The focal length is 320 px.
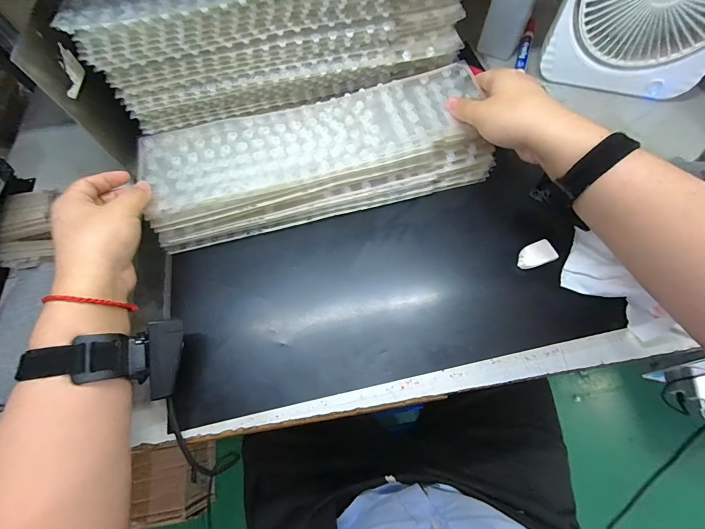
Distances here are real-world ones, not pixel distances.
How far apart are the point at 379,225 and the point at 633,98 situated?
0.42 metres

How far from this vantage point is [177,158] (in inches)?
14.62

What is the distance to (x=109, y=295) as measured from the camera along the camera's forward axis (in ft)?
0.89

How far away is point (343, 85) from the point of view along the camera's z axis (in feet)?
1.38

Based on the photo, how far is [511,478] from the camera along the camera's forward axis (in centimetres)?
43.7

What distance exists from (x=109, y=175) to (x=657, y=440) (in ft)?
4.92

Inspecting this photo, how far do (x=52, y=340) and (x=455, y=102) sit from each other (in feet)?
1.43

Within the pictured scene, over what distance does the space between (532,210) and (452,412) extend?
0.31 metres

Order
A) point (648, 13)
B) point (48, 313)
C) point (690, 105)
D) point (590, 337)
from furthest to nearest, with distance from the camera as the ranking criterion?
point (690, 105), point (648, 13), point (590, 337), point (48, 313)

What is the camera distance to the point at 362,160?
0.36m

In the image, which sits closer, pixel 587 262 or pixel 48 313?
pixel 48 313

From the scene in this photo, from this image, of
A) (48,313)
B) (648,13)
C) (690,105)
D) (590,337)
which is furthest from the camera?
(690,105)

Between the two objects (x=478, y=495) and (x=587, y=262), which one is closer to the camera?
(x=587, y=262)

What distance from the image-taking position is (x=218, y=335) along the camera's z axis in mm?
339

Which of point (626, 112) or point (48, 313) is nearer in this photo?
point (48, 313)

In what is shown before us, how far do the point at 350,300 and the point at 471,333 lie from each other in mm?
128

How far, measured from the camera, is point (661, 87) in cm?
43.6

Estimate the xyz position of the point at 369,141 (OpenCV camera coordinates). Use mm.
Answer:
(20, -140, 364)

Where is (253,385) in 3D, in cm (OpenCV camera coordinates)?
(-9.7, 11.9, 31.4)

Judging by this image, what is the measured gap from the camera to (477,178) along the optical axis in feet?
1.33

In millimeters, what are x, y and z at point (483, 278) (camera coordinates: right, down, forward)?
(145, 16, 353)

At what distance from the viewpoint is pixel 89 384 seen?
24.6 cm

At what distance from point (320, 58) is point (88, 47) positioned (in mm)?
243
